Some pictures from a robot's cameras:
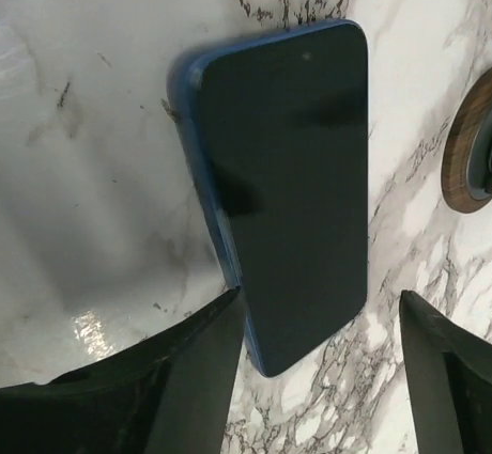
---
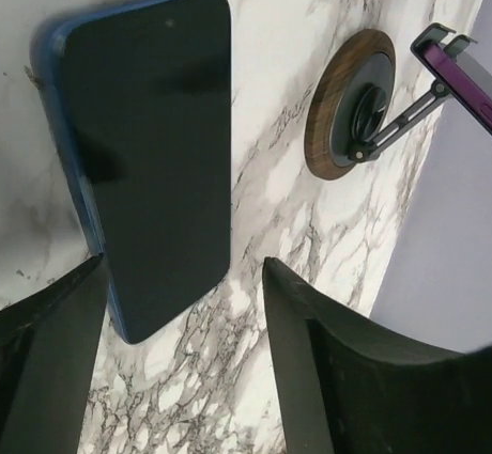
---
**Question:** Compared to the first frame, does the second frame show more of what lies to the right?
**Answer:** yes

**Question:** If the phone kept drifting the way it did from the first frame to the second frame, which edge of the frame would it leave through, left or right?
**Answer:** left

